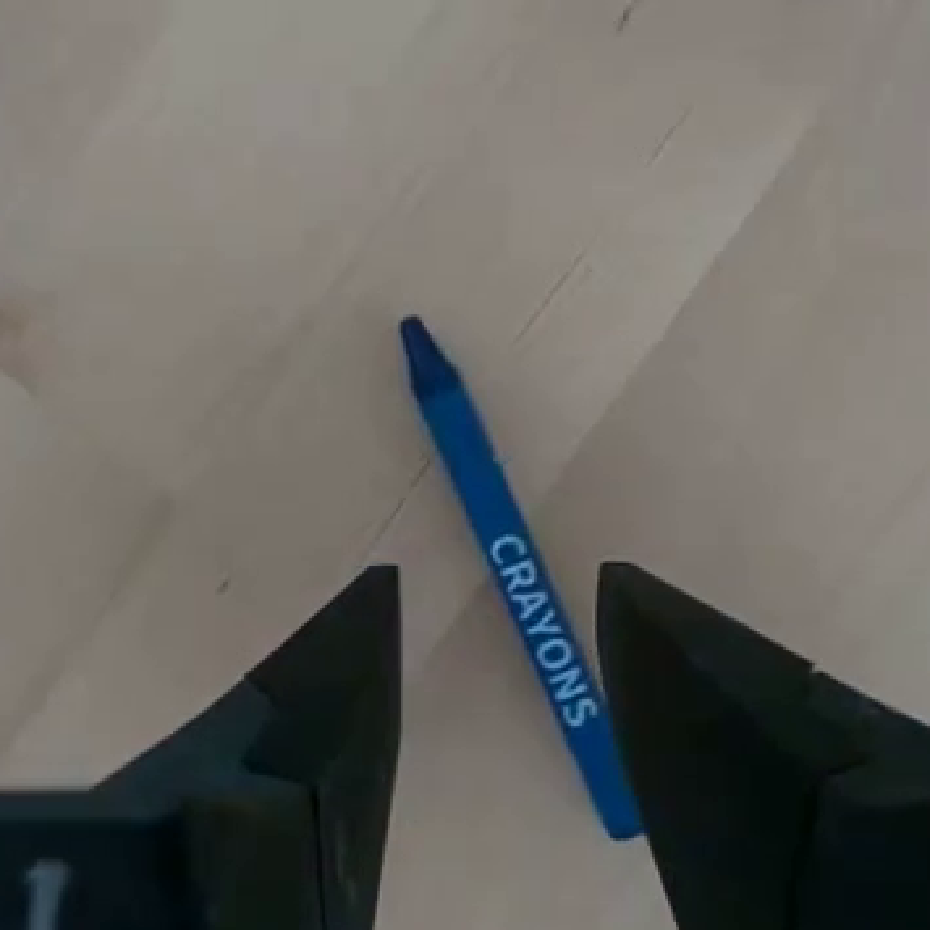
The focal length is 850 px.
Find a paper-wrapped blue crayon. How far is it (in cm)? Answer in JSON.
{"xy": [509, 590], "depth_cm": 12.9}
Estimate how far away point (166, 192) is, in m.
0.138
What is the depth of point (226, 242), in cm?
13.8
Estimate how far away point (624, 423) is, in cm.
13.6
